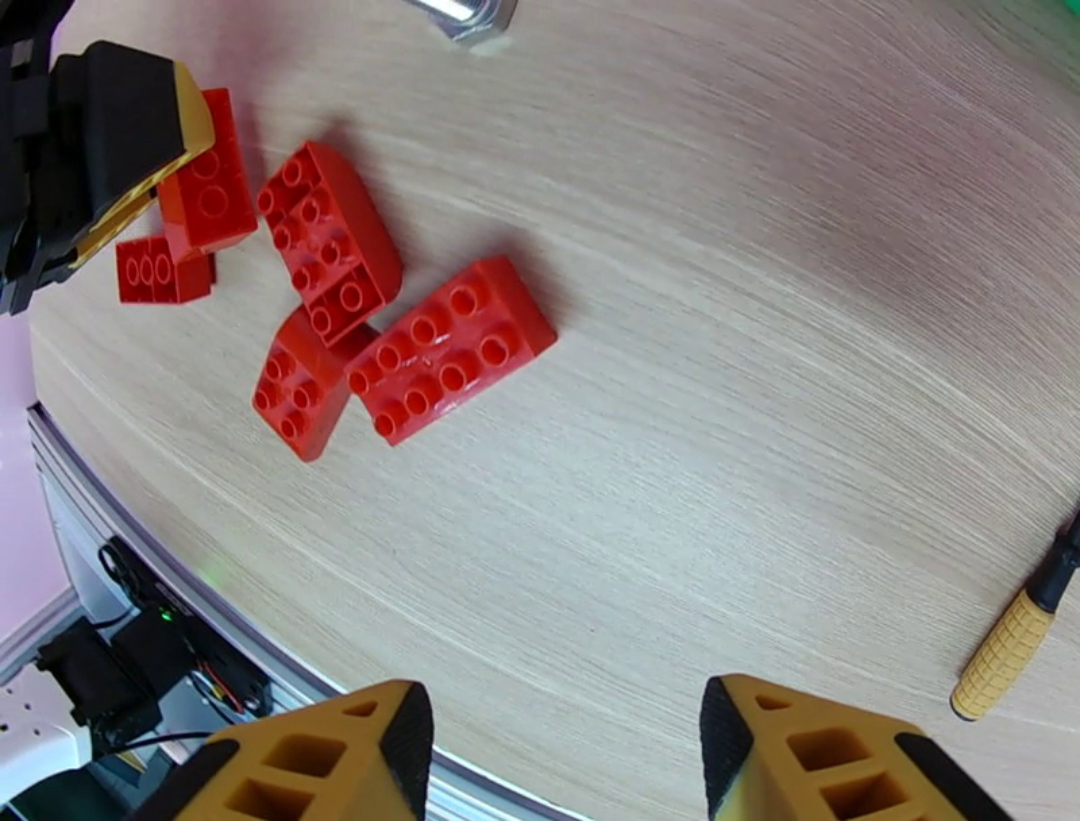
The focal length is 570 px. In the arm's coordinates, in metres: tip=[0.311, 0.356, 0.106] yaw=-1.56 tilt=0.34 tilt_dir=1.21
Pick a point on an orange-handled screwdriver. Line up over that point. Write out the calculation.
Orange-handled screwdriver: pixel (1006, 648)
Going straight down, the gripper lands at: (665, 478)
Error right in the image ~ 0.137 m
Error up in the image ~ -0.044 m
Image right, in the arm's axes = (cos(yaw), sin(yaw)) = (cos(-1.56), sin(-1.56)) = (0.011, -1.000)
Image up, in the arm's axes = (-sin(yaw), cos(yaw)) = (1.000, 0.011)
Move = error right * image right + error up * image up = 0.137 * (0.011, -1.000) + (-0.044) * (1.000, 0.011) = (-0.042, -0.137) m
Target = tip + move = (0.311, 0.356) + (-0.042, -0.137) = (0.269, 0.219) m
Distance to move = sqrt((-0.042)**2 + (-0.137)**2) = 0.143 m
Lined up before the move (within 0.02 m)? 0.143 >= 0.02, so no
